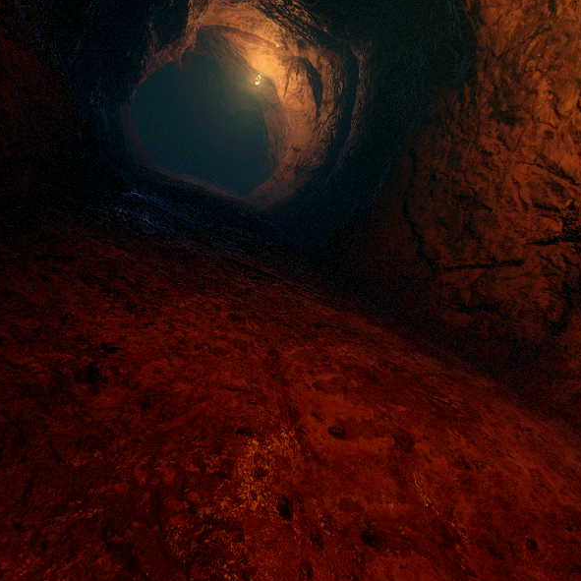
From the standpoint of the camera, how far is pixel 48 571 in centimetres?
70

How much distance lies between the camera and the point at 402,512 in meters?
1.25

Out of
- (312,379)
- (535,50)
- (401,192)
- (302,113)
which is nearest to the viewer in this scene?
(312,379)

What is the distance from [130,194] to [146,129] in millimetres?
11677

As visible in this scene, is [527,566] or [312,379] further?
[312,379]

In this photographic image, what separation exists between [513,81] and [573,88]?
2.24ft

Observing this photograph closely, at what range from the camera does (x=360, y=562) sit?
0.99 m

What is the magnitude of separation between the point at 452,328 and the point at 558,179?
80.0 inches

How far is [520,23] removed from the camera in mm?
3711

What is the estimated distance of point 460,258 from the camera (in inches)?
167

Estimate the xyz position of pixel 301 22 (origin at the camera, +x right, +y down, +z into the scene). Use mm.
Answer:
(243, -6193, 7295)

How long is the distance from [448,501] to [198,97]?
55.2ft

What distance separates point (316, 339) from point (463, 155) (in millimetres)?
3890

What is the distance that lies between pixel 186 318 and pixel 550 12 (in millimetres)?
5022

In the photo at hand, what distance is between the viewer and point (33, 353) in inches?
47.3

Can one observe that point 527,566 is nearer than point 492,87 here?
Yes

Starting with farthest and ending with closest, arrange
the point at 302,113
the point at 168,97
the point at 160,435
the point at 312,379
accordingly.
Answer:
the point at 168,97
the point at 302,113
the point at 312,379
the point at 160,435

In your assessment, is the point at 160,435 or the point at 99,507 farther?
the point at 160,435

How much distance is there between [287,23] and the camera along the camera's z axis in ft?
24.8

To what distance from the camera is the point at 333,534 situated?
1046mm

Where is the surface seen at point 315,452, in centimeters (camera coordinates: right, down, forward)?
(10, 69, 134)

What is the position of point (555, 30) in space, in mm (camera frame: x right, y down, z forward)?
(2912, -2849, 3495)

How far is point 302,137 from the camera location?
1101cm
